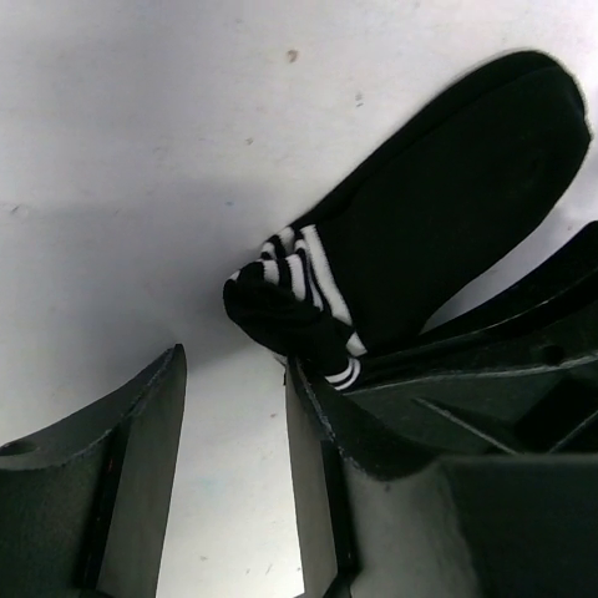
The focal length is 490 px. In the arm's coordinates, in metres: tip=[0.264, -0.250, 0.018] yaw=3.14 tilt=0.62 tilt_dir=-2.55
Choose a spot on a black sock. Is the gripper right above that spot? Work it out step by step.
Black sock: at (442, 212)
Spot straight below the gripper: (218, 341)
Error right in the image ≈ 0.083 m
Error up in the image ≈ 0.031 m
Image right, in the arm's axes = (cos(yaw), sin(yaw)) = (cos(3.14), sin(3.14)) = (-1.000, 0.002)
Image up, in the arm's axes = (-sin(yaw), cos(yaw)) = (-0.002, -1.000)
Move = error right · image right + error up · image up = 0.083 · (-1.000, 0.002) + 0.031 · (-0.002, -1.000) = (-0.083, -0.031) m
Target = tip + move = (0.264, -0.250) + (-0.083, -0.031) = (0.181, -0.281) m
Length of the move = √((-0.083)² + (-0.031)²) = 0.089 m
Lined up (within 0.02 m)? 0.089 ≥ 0.02, so no
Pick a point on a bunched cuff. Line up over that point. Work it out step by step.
Bunched cuff: at (287, 313)
Spot straight below the gripper: (218, 341)
Error right in the image ≈ 0.017 m
Error up in the image ≈ 0.013 m
Image right, in the arm's axes = (cos(yaw), sin(yaw)) = (cos(3.14), sin(3.14)) = (-1.000, 0.002)
Image up, in the arm's axes = (-sin(yaw), cos(yaw)) = (-0.002, -1.000)
Move = error right · image right + error up · image up = 0.017 · (-1.000, 0.002) + 0.013 · (-0.002, -1.000) = (-0.017, -0.013) m
Target = tip + move = (0.264, -0.250) + (-0.017, -0.013) = (0.247, -0.263) m
Length of the move = √((-0.017)² + (-0.013)²) = 0.021 m
Lined up before the move (within 0.02 m)? 0.021 ≥ 0.02, so no
